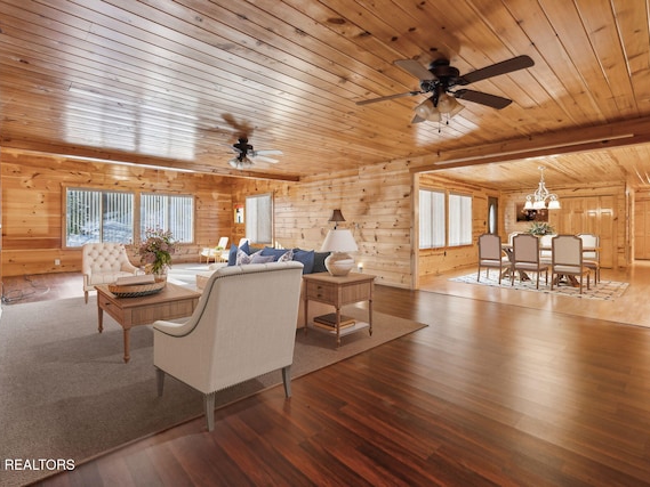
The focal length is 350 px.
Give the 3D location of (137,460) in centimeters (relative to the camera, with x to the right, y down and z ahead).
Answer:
(-94, 109, 180)

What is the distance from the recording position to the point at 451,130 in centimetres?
471

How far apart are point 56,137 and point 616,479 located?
6.86 meters

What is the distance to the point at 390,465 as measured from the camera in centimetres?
173

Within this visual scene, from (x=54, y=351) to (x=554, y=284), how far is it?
7.81 meters

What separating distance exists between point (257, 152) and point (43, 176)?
6313 millimetres

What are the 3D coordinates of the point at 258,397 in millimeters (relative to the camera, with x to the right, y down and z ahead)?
(-456, 1066, 2459)

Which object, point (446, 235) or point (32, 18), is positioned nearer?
point (32, 18)

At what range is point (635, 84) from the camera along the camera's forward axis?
3.14m

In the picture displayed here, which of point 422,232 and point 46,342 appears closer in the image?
point 46,342

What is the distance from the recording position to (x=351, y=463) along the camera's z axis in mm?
1759

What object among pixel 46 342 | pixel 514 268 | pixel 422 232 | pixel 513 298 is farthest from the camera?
pixel 422 232

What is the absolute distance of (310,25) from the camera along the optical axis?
231cm

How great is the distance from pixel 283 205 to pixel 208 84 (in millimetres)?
6253

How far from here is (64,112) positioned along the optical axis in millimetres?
4077

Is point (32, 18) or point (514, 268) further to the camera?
point (514, 268)

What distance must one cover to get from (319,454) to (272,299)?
2.88 ft

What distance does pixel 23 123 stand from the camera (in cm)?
454

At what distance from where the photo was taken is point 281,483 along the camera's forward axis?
163 cm

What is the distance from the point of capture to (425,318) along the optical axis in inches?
174

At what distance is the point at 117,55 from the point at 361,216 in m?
5.33

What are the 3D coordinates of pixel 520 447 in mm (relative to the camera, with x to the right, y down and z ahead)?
(1044, 1092, 1850)

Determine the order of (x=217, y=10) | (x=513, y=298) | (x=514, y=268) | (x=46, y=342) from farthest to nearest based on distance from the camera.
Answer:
(x=514, y=268), (x=513, y=298), (x=46, y=342), (x=217, y=10)
